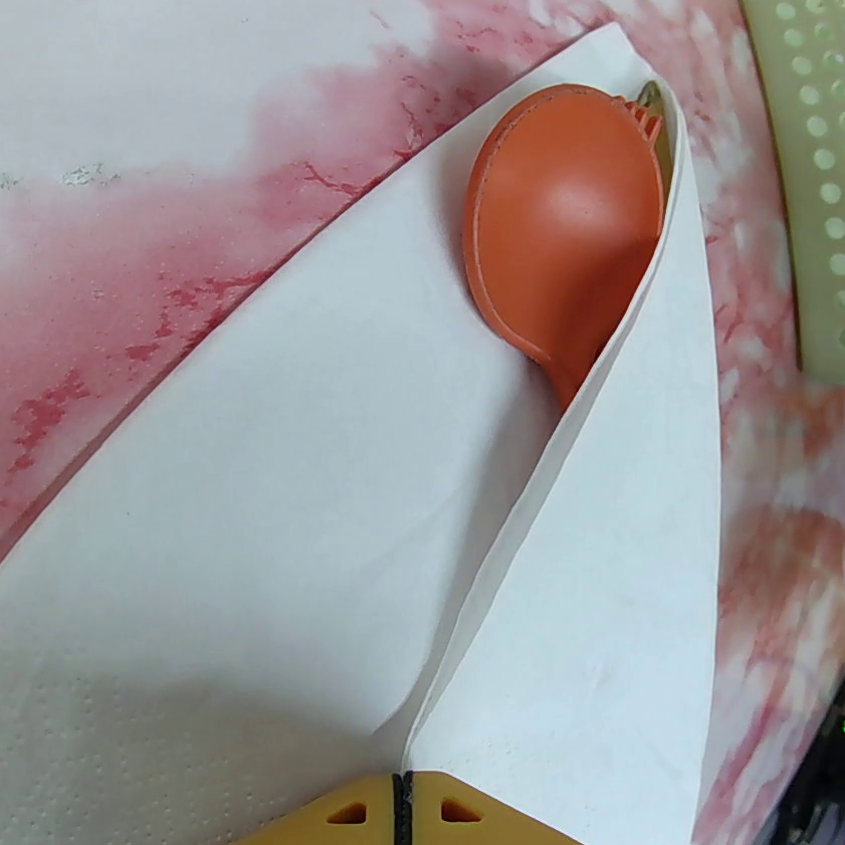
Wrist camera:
Would taping a card over the right half of the image leave the red-orange spoon seen at (563,222) mostly uncovered? Return JSON.
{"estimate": "no"}
On which side should I place a label so it sits over the red-orange spoon seen at (563,222), left or right? Return JSON.
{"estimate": "right"}
